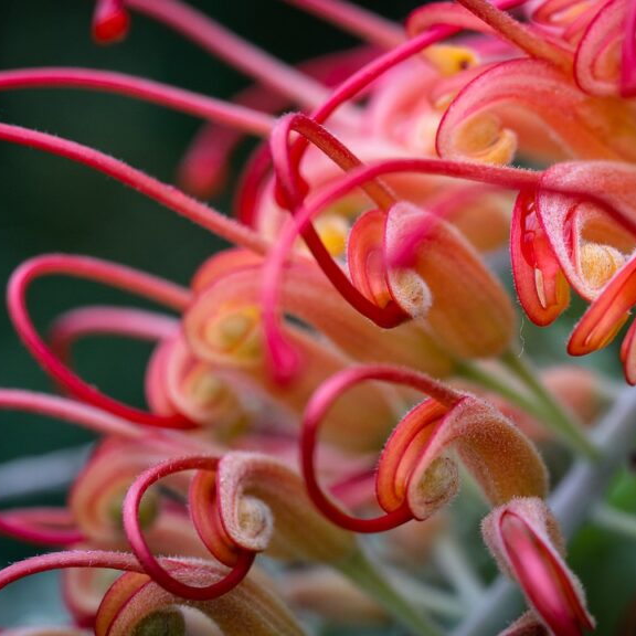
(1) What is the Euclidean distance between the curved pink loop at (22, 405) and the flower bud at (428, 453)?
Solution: About 3.1cm, straight-line.
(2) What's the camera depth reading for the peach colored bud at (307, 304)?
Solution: Somewhere near 11.7cm.
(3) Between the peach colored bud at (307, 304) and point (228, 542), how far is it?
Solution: That's roughly 1.7cm.
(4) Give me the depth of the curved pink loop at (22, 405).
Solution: Roughly 12.3cm from the viewpoint.
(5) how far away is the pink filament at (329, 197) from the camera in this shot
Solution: I'd estimate 10.5cm.
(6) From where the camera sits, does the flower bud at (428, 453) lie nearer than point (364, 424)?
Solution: Yes
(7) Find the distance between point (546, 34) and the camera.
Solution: Its depth is about 11.2cm.
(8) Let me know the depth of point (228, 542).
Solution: 10.6cm or so.
